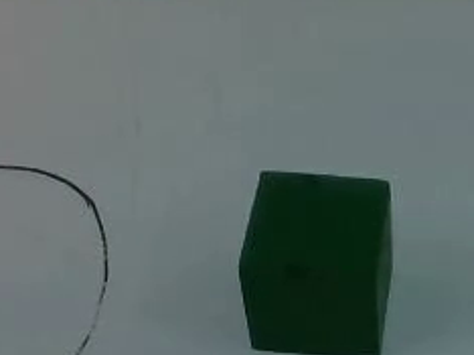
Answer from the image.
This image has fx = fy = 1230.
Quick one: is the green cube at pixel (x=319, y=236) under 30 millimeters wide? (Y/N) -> N
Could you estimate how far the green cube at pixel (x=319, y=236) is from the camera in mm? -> 441
